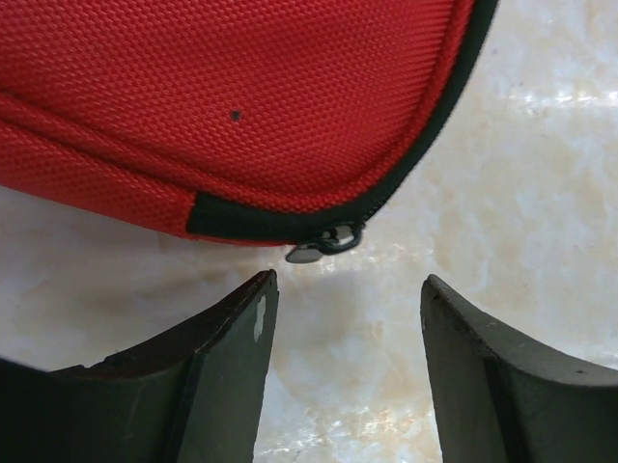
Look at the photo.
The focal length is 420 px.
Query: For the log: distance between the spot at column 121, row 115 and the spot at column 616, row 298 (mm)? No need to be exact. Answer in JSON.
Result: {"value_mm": 257}
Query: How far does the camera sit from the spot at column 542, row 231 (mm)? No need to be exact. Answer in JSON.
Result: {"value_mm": 212}
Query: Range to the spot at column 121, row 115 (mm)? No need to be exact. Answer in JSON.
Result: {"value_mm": 88}
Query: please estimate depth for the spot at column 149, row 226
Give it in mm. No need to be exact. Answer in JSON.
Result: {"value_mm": 96}
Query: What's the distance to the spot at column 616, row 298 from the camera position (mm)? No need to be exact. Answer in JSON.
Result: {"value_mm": 220}
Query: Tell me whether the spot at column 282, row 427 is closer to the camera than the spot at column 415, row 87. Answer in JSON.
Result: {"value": false}
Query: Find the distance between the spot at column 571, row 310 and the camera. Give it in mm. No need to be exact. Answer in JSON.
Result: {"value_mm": 213}
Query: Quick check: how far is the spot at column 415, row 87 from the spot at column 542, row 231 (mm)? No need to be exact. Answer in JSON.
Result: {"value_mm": 154}
